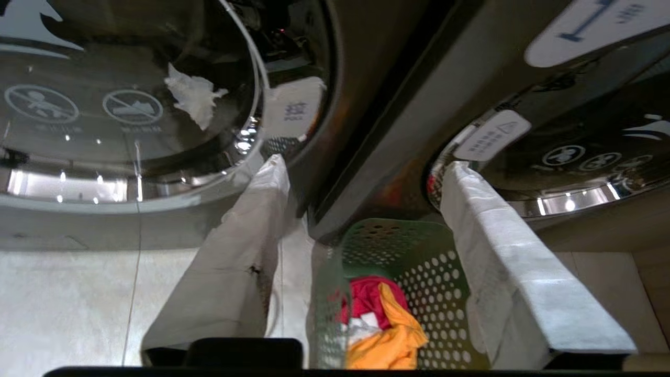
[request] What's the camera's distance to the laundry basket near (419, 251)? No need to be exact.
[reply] 80 cm
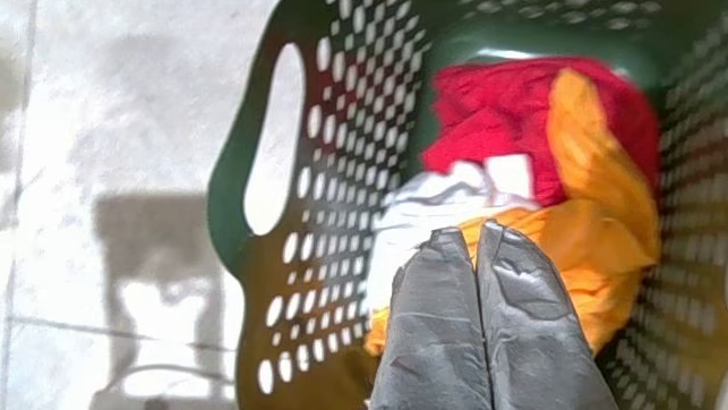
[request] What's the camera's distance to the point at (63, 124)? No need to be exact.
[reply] 79 cm
